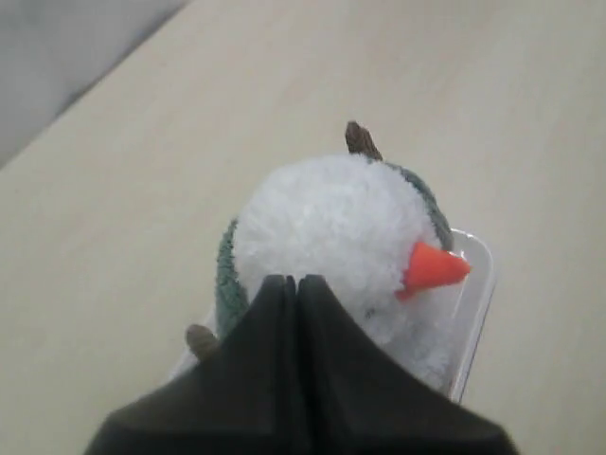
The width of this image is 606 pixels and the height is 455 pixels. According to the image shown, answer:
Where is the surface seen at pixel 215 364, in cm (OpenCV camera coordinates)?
(-1.3, 2.5, 7.4)

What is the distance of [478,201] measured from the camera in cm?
41.7

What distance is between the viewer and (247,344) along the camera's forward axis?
0.266 feet

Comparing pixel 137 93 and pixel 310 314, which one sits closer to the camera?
pixel 310 314

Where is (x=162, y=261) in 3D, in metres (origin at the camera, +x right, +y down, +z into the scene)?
(-0.128, 0.051, 0.432)

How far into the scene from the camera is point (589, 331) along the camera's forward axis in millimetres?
339

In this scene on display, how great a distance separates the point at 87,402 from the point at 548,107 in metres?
0.49

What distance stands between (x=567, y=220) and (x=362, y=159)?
252 millimetres

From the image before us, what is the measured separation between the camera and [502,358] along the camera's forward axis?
0.34m

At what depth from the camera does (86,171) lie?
20.34 inches

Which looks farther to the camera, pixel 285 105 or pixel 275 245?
pixel 285 105

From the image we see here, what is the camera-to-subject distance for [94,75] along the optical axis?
586mm

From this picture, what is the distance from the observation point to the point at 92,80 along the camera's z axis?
1.922 ft

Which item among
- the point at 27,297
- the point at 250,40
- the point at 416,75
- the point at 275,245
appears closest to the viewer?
the point at 275,245

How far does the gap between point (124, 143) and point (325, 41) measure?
27.3cm

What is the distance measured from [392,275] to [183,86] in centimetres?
45.1

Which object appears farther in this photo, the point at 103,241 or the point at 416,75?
the point at 416,75

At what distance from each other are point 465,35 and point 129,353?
0.49 meters

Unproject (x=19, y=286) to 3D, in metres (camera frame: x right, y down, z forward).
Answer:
(-0.264, 0.075, 0.443)

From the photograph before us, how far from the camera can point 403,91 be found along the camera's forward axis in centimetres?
51.2

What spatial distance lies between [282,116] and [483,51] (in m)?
0.24

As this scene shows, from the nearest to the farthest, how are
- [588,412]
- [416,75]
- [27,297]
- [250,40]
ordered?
1. [588,412]
2. [27,297]
3. [416,75]
4. [250,40]

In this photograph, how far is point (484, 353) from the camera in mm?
339
